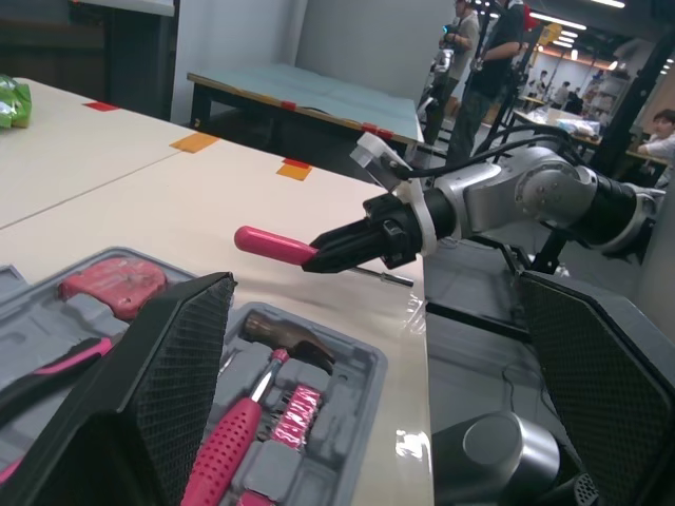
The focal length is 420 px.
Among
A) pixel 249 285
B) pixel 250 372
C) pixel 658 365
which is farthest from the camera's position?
pixel 249 285

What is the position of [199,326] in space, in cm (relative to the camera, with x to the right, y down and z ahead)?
(-2.8, 1.4, 8.1)

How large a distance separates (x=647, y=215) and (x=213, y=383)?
1.296 feet

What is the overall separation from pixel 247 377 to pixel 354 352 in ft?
0.285

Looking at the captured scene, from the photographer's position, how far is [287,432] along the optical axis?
0.770 feet

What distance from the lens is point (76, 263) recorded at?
30.9 cm

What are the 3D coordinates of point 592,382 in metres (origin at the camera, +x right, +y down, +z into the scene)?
(0.044, 0.022, 0.073)

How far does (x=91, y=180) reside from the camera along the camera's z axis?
47.7cm

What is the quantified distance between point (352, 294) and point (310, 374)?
14.6 centimetres

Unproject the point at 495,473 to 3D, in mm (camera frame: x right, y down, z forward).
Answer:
(134, 191, 361)

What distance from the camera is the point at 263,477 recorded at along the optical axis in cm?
20.7

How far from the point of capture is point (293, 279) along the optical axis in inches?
16.10

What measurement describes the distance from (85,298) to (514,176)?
347mm

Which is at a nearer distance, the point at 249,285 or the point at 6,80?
the point at 249,285

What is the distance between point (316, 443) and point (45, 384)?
15.0cm

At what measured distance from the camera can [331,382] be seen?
0.953 ft

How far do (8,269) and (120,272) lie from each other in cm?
6.7

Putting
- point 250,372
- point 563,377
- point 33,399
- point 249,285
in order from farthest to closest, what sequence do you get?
point 249,285
point 250,372
point 33,399
point 563,377

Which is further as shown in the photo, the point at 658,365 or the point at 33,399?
the point at 33,399

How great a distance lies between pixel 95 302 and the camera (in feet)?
0.923

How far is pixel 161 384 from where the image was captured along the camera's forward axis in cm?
6.4

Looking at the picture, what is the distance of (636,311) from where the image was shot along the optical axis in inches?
2.88

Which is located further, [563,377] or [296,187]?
[296,187]
